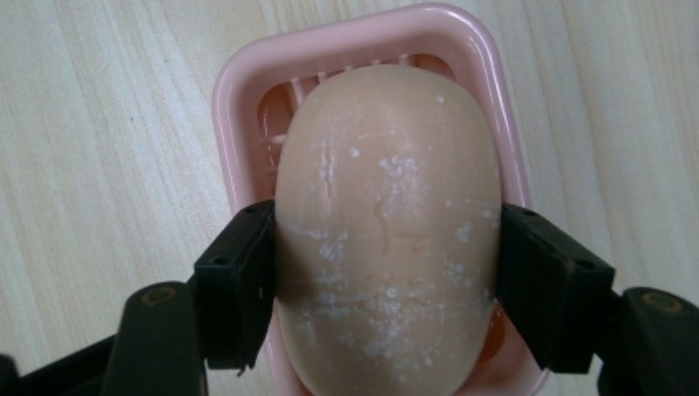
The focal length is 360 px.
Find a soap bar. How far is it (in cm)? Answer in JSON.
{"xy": [386, 235], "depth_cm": 7.2}
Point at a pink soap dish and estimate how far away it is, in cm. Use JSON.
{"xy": [431, 37], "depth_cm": 9.9}
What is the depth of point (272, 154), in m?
0.106
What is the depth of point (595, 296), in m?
0.064
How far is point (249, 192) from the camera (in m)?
0.101
